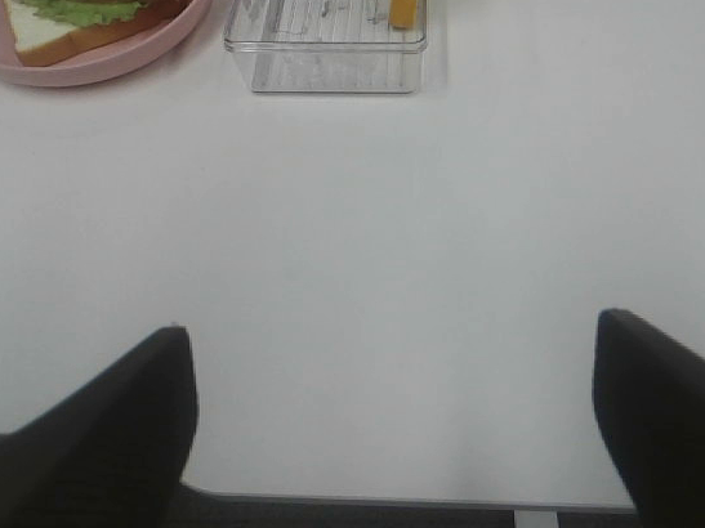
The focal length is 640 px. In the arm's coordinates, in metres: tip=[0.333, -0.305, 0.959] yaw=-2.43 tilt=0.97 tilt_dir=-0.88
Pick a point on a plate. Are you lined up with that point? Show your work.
Plate: pixel (103, 70)
Going straight down, the gripper lands: below the image
Offset right in the image ≈ -0.178 m
Offset up in the image ≈ 0.282 m
Image right, in the arm's axes = (cos(yaw), sin(yaw)) = (cos(-2.43), sin(-2.43)) = (-0.757, -0.653)
Image up, in the arm's axes = (-sin(yaw), cos(yaw)) = (0.653, -0.757)
Move = offset right * image right + offset up * image up = -0.178 * (-0.757, -0.653) + 0.282 * (0.653, -0.757) = (0.319, -0.097) m
New position = tip + move = (0.333, -0.305) + (0.319, -0.097) = (0.652, -0.402) m
Distance to move = sqrt(0.319^2 + (-0.097)^2) = 0.333 m
Lined up (within 0.02 m)? 0.333 >= 0.02, so no
